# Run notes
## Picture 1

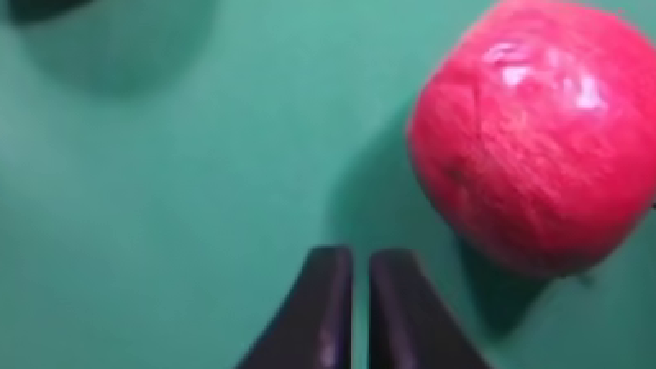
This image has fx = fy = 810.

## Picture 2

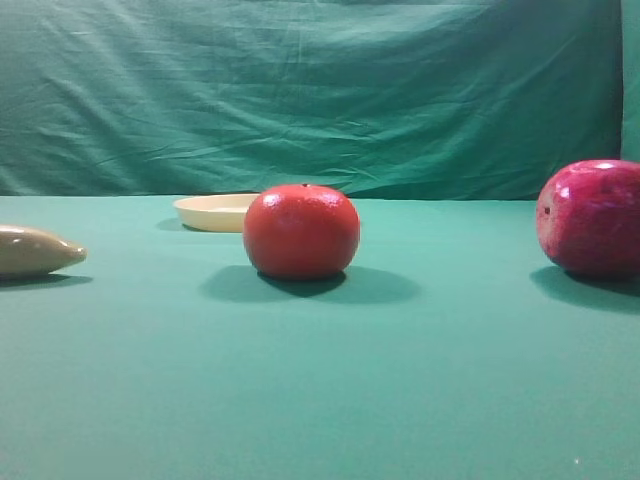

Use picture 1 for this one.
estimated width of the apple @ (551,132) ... 66 mm
